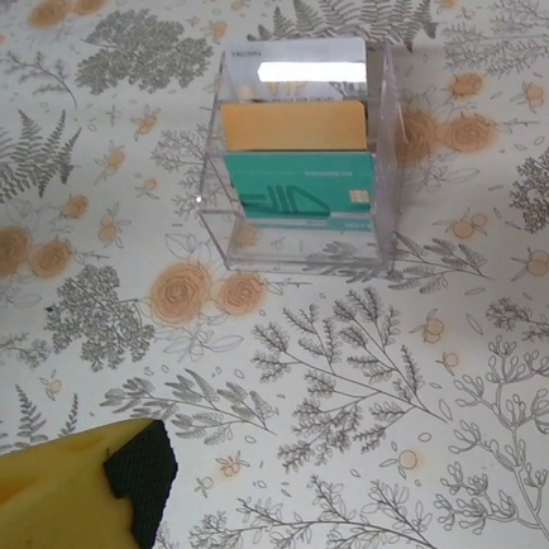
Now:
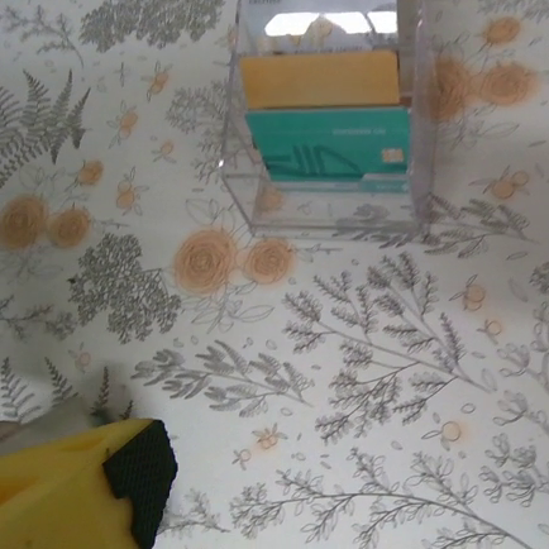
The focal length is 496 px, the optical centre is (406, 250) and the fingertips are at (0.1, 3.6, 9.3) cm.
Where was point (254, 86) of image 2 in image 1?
[234, 130]
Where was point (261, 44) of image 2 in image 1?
[241, 93]
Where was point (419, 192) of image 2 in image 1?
[384, 231]
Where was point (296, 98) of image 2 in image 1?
[272, 141]
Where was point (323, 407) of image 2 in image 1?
[286, 435]
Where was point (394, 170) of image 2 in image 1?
[360, 209]
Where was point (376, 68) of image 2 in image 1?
[346, 117]
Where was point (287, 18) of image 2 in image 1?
[267, 69]
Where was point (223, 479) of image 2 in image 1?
[184, 507]
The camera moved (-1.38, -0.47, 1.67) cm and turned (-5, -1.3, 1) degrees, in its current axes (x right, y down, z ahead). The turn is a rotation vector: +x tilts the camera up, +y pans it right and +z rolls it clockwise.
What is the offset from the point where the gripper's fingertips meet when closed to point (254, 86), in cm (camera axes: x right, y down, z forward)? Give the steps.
In image 1: (234, 130)
Lens distortion: small, but the point shifts too little to triangulate reliably
Depth ≈ 26.4 cm
Right of the camera = (x - centre x) · depth / focal length = (254 - 406) · 26.4 / 496 = -8.1 cm
Down from the camera = (y - centre y) · depth / focal length = (86 - 250) · 26.4 / 496 = -8.7 cm
From the fingertips = (right, down, depth) - fingertips = (-8.1, -8.7, 26.4) - (0.1, 3.6, 9.3) = (-8.2, -12.3, 17.1) cm
Between the fingers? no
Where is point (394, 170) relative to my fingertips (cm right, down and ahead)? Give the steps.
In image 1: (360, 209)
Lens distortion: small
Without the rotation = (360, 209) rotated by (5, 1.3, -1) degrees = (370, 166)
Shift in x = 370 - 394 = -24 px
Pixels from centre = 370 - 406 = -36 px
Depth = (focal length · move right - pixels from centre · move ahead) / shift = (496 · (-1.38) - (-36) · 1.67) / (-24) = (-684.48 - (-60.12)) / (-24) = -624.36 / (-24) = 26.0 cm
Right of the camera = (x - centre x) · depth / focal length = (394 - 406) · 26.0 / 496 = -0.6 cm
Down from the camera = (y - centre y) · depth / focal length = (170 - 250) · 26.0 / 496 = -4.2 cm
From the fingertips = (right, down, depth) - fingertips = (-0.6, -4.2, 26.0) - (0.1, 3.6, 9.3) = (-0.7, -7.8, 16.7) cm
Between the fingers? no
